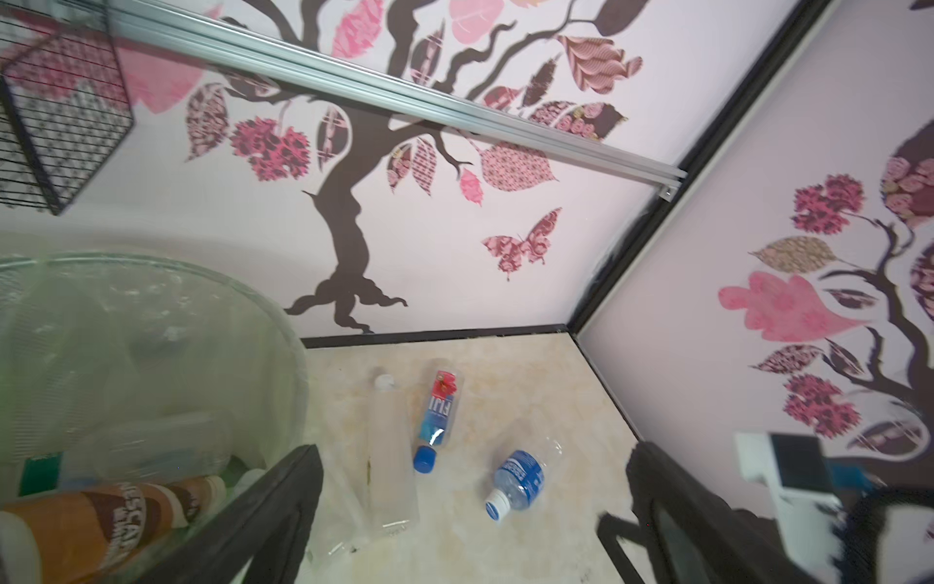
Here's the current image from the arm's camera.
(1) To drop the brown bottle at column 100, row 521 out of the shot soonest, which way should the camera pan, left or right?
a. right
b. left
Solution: a. right
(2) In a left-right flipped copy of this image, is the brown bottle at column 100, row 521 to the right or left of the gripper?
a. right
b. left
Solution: a. right
